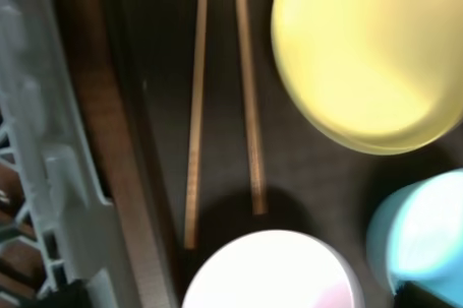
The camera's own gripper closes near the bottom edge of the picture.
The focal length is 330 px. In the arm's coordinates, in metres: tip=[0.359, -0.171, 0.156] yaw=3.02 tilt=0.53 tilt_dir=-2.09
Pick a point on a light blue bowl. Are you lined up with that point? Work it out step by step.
Light blue bowl: at (454, 238)
Spot straight below the gripper: (192, 233)
Error right in the image ≈ 0.228 m
Error up in the image ≈ -0.008 m
Image right, in the arm's axes = (cos(yaw), sin(yaw)) = (cos(3.02), sin(3.02)) = (-0.993, 0.121)
Image up, in the arm's axes = (-sin(yaw), cos(yaw)) = (-0.121, -0.993)
Move = error right · image right + error up · image up = 0.228 · (-0.993, 0.121) + (-0.008) · (-0.121, -0.993) = (-0.225, 0.036) m
Goal = tip + move = (0.359, -0.171) + (-0.225, 0.036) = (0.134, -0.135) m
Length of the move = √((-0.225)² + 0.036²) = 0.228 m
Lined up (within 0.02 m)? 0.228 ≥ 0.02, so no
